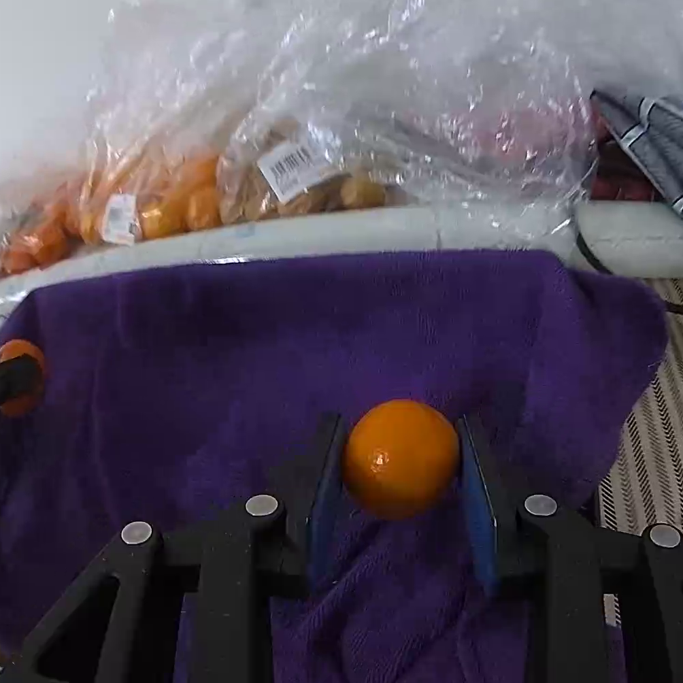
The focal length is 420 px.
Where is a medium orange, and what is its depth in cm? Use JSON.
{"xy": [401, 453], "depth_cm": 9.8}
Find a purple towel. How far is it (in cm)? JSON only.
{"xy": [186, 379], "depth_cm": 17.7}
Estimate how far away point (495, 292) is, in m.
0.152
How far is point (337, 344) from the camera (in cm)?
17.2
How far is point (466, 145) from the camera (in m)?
0.178
